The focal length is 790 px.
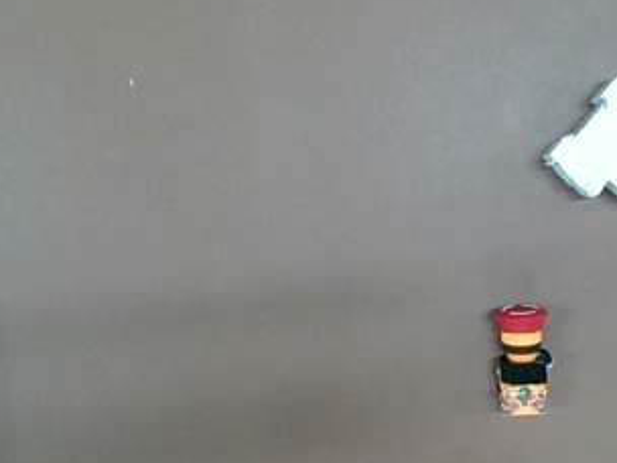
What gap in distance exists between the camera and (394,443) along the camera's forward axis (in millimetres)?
588

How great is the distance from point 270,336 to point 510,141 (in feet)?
0.750

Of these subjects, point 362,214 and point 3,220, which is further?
point 3,220

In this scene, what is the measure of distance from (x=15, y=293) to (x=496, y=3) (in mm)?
418

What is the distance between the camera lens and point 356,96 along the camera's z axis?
0.578 m

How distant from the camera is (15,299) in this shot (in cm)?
62.3

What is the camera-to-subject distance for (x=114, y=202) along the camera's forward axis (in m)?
0.607

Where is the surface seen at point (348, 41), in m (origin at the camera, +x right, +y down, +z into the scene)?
(0.030, -0.135, 0.576)

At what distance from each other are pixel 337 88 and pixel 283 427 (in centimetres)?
25.7

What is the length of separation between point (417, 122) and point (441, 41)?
60mm

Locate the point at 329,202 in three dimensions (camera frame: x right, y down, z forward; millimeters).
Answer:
(17, -21, 585)

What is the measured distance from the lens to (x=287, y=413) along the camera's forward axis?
59.8 centimetres

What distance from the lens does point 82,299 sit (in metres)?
0.616

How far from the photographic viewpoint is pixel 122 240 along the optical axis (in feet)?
1.996

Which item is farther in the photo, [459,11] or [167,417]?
[167,417]

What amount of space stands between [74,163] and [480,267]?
31.1 centimetres

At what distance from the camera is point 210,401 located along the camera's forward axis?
60.6 cm

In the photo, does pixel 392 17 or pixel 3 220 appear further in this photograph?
pixel 3 220

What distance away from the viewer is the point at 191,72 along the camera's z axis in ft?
1.947

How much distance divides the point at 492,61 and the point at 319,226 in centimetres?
17.2

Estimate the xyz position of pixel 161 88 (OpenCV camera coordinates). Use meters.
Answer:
(-0.105, -0.103, 0.597)
